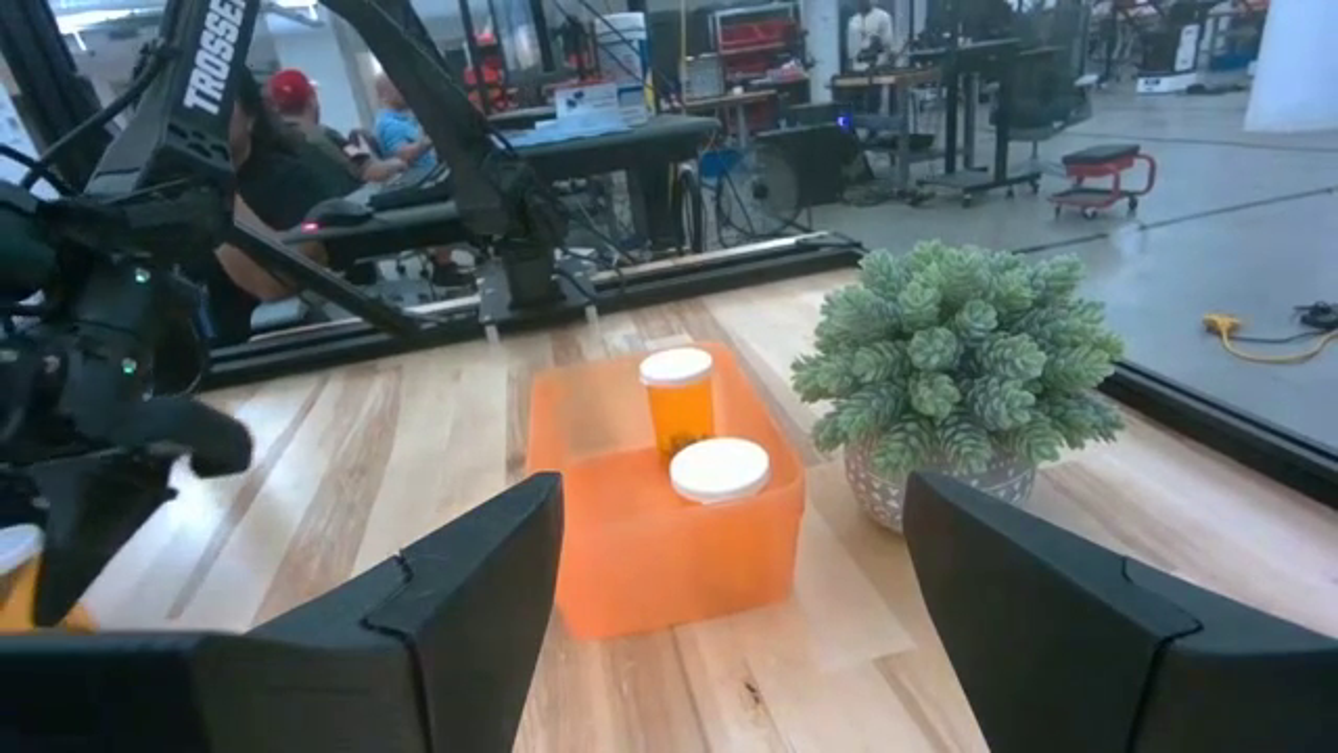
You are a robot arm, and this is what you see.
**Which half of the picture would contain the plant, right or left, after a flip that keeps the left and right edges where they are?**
Right.

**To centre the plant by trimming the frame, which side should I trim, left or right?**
Left.

